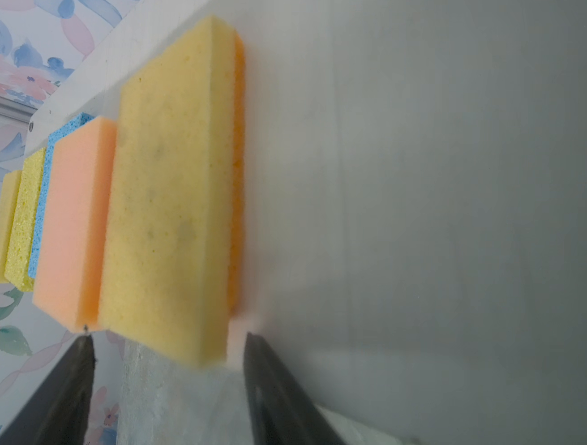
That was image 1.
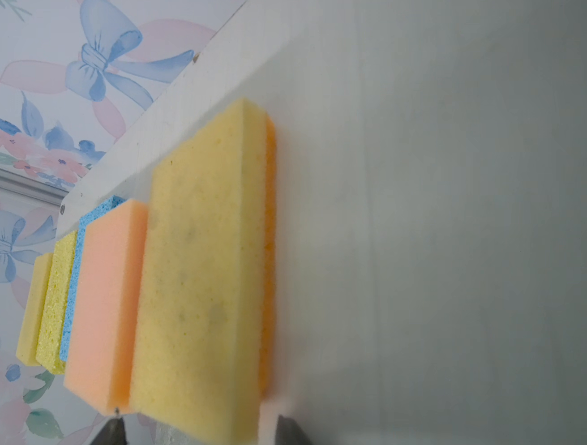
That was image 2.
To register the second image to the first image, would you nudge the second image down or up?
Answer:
up
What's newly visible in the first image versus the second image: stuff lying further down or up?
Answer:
down
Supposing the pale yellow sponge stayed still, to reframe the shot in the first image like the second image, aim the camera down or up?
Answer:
up
